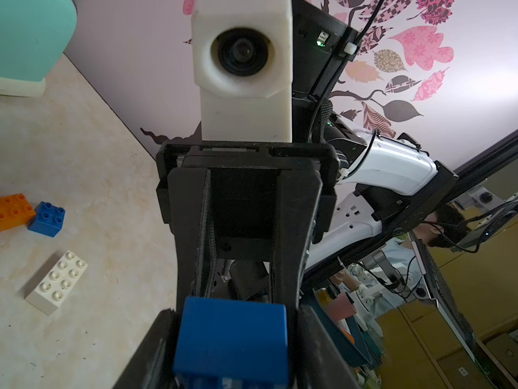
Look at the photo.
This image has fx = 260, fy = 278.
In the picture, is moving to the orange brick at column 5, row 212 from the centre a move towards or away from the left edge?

towards

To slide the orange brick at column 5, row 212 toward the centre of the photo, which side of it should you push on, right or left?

left

